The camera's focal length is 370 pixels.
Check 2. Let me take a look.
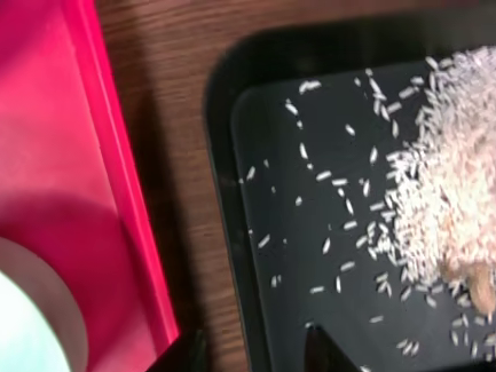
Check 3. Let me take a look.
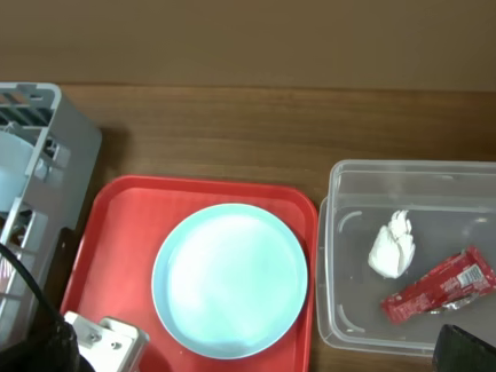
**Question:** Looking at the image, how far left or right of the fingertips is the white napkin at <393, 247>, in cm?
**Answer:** 15.2 right

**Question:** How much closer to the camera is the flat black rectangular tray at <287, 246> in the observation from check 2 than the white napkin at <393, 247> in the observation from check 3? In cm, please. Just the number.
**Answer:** 24.3

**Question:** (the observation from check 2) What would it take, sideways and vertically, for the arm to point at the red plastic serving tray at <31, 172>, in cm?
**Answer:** 9.4 left and 1.9 up

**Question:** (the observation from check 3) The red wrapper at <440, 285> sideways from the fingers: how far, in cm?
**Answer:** 20.5 right

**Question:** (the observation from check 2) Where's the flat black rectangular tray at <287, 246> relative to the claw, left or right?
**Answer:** right

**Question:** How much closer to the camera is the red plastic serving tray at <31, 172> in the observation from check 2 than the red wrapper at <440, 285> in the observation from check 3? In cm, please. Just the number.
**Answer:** 25.8

